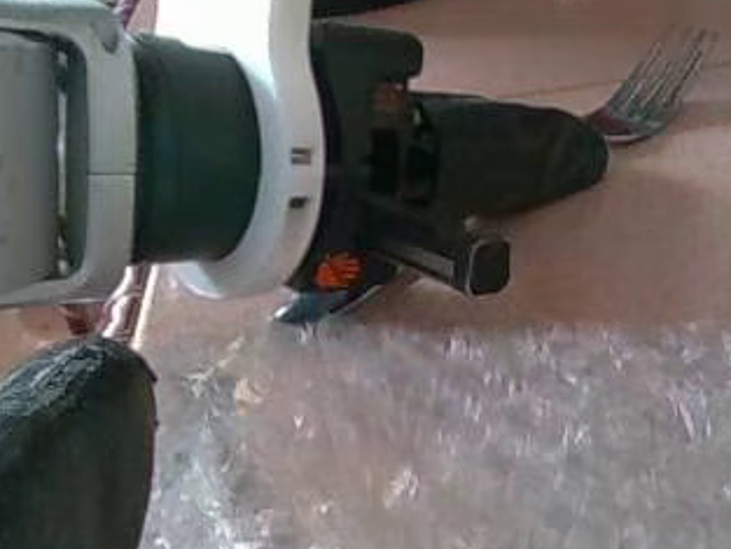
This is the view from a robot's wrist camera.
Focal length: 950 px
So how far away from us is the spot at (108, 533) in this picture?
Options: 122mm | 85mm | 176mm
85mm
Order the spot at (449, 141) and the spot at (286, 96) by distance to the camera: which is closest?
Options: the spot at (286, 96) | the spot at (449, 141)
the spot at (286, 96)
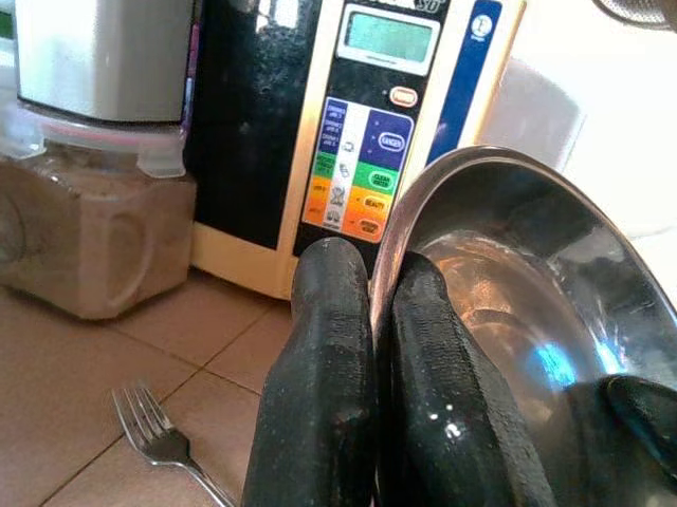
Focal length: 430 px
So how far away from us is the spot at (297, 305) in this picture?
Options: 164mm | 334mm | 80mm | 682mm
80mm
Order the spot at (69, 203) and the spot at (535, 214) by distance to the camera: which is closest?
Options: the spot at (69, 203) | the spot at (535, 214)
the spot at (535, 214)
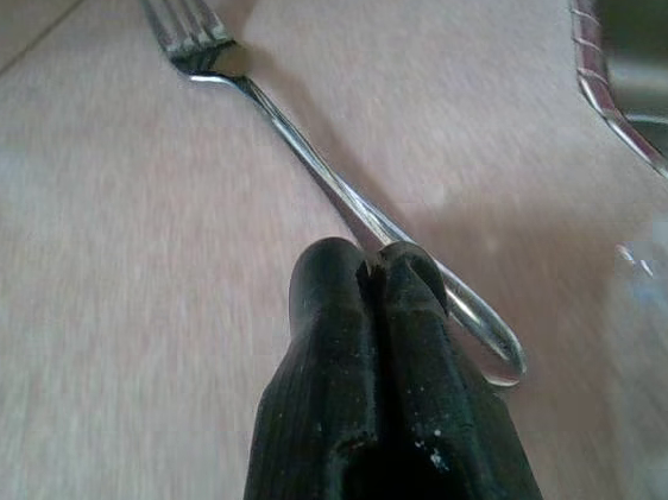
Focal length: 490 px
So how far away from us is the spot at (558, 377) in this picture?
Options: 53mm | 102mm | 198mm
102mm
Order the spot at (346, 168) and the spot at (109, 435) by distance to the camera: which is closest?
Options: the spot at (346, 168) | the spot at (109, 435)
the spot at (109, 435)
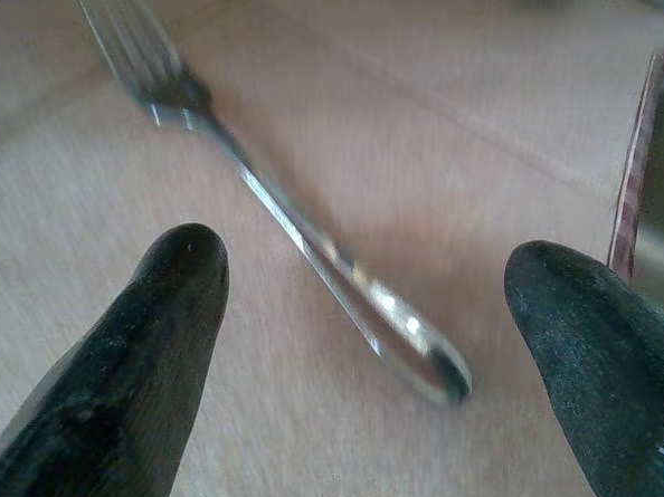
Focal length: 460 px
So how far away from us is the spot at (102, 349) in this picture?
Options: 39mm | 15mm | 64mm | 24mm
64mm
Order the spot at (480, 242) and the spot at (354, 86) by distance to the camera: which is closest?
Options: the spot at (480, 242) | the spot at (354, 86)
the spot at (480, 242)
